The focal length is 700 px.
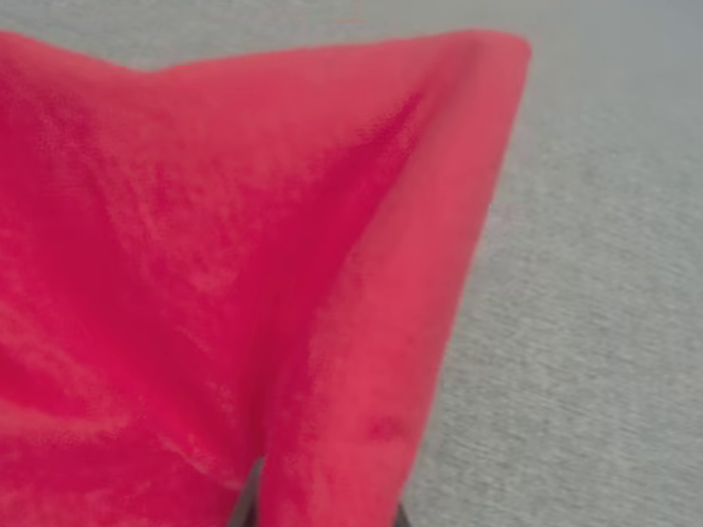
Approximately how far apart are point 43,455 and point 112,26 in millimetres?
113

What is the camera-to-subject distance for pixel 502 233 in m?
0.178

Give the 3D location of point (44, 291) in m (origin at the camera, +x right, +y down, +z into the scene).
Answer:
(-0.056, 0.005, 0.125)

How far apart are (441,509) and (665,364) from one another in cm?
7.4

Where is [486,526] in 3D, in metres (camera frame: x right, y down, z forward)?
(0.026, 0.050, 0.128)

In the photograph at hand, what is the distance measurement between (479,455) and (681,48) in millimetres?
186

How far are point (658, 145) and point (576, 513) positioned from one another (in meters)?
0.128

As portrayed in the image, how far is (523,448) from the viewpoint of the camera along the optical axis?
0.465 feet

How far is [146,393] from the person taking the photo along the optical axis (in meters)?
0.121

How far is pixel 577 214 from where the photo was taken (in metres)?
0.191

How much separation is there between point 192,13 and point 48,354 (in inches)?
4.26

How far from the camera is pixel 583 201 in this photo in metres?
0.194

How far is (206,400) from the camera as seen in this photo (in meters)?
0.115

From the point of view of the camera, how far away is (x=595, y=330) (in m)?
0.168

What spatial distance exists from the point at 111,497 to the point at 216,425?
0.070 feet

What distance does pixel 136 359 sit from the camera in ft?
0.397

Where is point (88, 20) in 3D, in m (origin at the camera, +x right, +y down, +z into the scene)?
(-0.064, -0.058, 0.179)

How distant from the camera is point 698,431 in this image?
0.160 m
